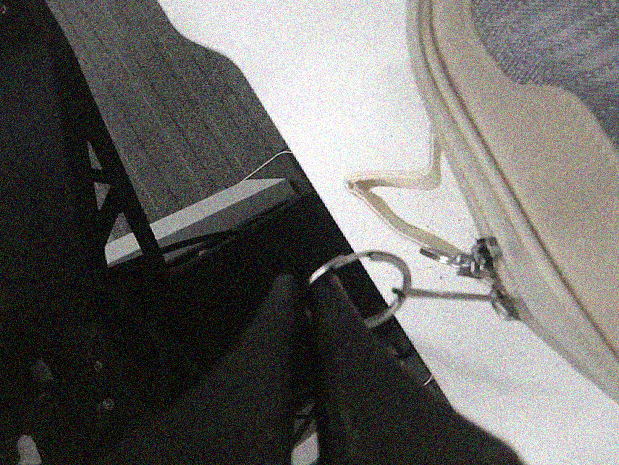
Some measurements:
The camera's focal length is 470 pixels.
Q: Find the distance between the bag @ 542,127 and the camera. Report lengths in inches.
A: 5.8 in
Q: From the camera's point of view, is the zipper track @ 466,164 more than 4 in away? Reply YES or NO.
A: YES
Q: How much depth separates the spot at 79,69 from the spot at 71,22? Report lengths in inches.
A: 43.9 in
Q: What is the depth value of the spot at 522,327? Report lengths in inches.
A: 10.0 in
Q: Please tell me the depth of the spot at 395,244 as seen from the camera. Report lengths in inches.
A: 11.0 in
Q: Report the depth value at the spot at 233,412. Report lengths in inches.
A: 2.6 in
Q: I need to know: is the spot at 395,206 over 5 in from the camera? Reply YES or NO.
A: YES
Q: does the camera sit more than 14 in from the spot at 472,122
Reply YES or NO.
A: NO
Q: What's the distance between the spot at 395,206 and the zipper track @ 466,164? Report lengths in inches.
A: 4.8 in
